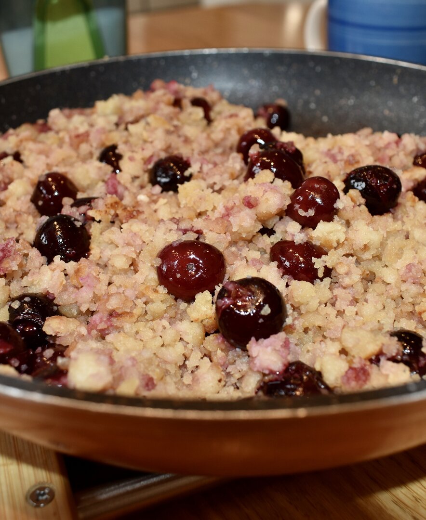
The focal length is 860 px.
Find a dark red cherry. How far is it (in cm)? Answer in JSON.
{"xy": [249, 310], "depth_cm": 24.7}
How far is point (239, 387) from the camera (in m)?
0.250
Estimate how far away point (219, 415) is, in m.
0.191
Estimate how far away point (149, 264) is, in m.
0.282
